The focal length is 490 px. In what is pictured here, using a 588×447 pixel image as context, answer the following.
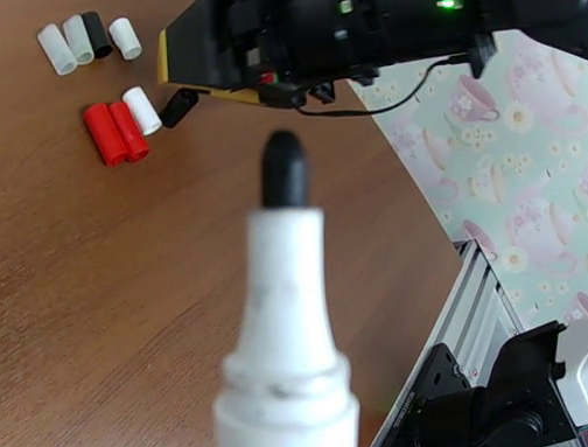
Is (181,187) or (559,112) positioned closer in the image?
(181,187)

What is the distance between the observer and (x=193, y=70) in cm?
26.9

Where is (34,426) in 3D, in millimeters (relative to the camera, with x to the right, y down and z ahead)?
(-125, 94, 195)

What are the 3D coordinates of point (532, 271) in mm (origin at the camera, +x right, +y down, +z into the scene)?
(318, 59, 598)

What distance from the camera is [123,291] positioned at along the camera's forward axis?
262mm

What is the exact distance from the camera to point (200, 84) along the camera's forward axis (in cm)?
26.8

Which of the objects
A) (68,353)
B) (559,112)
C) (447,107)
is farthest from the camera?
(447,107)

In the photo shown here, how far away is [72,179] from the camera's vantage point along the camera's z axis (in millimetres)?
267

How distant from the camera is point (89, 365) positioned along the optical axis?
0.23m

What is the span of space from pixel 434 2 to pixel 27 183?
237 mm

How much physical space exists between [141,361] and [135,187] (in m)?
0.11

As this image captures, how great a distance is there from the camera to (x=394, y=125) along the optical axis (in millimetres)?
622

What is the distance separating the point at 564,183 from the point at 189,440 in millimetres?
515

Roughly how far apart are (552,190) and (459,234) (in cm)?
14.4

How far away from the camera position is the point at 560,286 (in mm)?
584

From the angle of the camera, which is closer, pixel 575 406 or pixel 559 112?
pixel 575 406

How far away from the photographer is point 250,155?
1.254 ft

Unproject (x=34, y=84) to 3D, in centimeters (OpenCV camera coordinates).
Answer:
(-16.5, -9.1, 27.2)

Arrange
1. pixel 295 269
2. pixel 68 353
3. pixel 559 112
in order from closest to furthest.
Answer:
1. pixel 295 269
2. pixel 68 353
3. pixel 559 112

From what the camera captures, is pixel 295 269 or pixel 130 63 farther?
pixel 130 63

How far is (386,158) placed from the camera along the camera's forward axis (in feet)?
1.76

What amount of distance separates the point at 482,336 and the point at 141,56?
18.02 inches

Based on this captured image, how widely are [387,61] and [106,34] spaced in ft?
0.70
